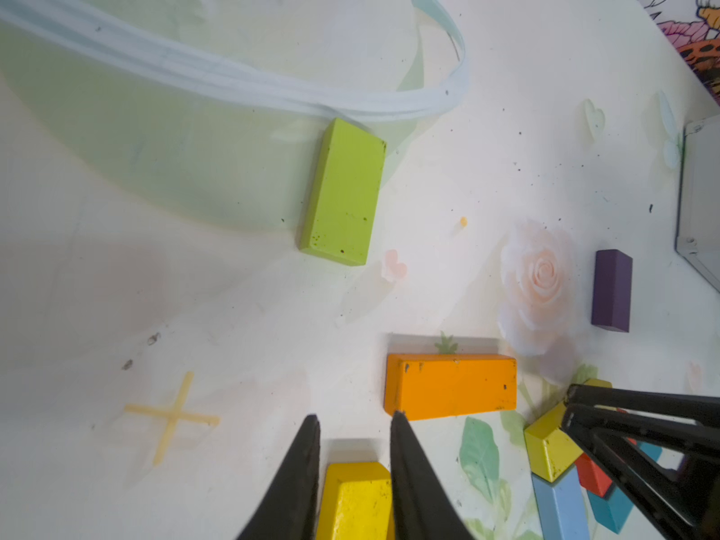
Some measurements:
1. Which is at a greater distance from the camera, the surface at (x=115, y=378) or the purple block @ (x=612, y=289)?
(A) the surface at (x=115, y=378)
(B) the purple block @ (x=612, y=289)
B
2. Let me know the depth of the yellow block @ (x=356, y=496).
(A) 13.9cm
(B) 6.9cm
A
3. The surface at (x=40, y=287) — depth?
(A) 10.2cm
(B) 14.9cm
A
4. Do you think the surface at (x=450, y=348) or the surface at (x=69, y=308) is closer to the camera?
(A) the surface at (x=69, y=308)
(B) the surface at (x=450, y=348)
A
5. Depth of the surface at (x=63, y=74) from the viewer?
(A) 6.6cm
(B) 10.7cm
B
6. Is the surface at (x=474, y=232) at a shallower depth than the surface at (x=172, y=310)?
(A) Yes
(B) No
B
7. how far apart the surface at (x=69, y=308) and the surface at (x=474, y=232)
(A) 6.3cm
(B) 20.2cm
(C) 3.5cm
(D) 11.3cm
B
